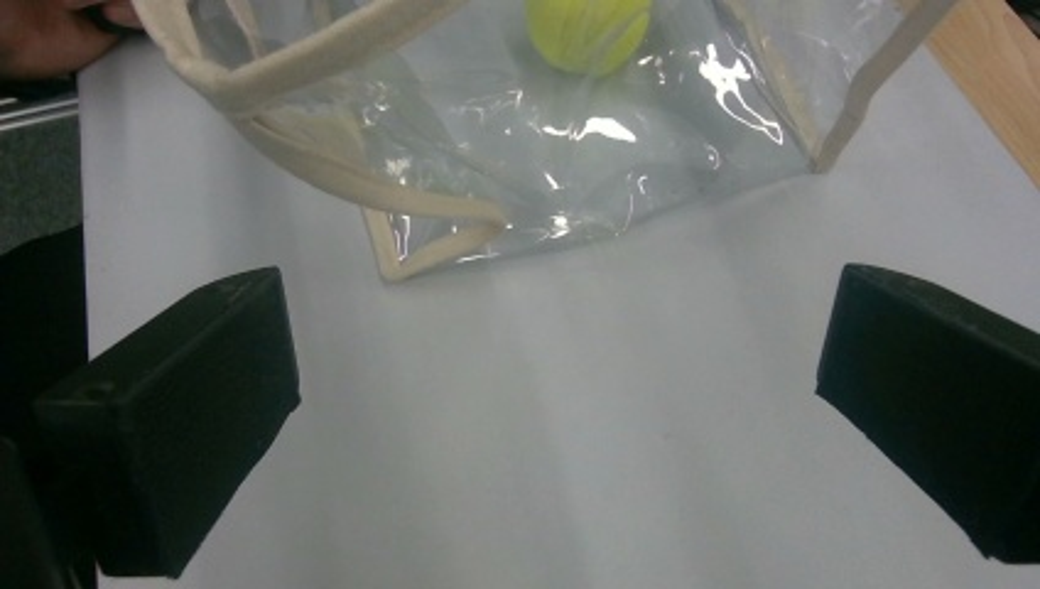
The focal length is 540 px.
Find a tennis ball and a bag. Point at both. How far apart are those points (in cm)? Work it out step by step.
Tennis ball: at (587, 33), depth ≈ 28.0 cm
Bag: at (506, 143), depth ≈ 29.7 cm
Difference in the image plane ≈ 6.9 cm
Depth difference = 29.7 - 28.0 = 1.7 cm
Distance = √(difference in the image plane² + depth difference²) = √(6.9² + 1.7²) = 7.1 cm
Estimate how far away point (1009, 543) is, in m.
0.064
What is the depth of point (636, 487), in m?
0.234
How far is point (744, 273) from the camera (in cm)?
27.0
